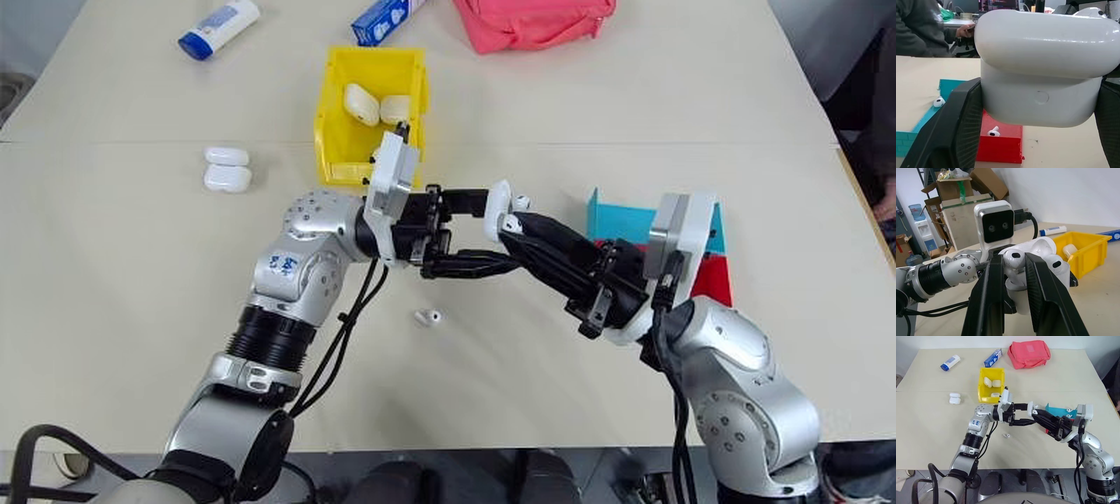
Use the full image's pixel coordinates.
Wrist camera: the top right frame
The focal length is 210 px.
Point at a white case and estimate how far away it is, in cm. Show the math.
Position in the image: (1050, 70)
Edge pixels: (980, 64), (1103, 75)
Apparent span = √((1103 − 980)² + (75 − 64)²) = 123 px
True span ≈ 4.9 cm
Depth = focal length × true span / apparent span = 210 × 4.9 / 123 = 8.4 cm
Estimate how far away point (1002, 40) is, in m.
0.072
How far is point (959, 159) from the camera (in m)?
0.064
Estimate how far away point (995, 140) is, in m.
0.239
